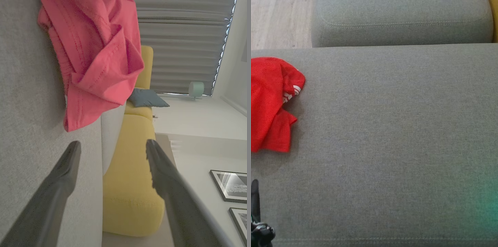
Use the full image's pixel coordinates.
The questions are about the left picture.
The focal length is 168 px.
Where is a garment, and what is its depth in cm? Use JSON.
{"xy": [99, 62], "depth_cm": 15.3}
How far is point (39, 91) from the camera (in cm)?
16.9
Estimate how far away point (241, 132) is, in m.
2.172
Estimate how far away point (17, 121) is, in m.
0.145
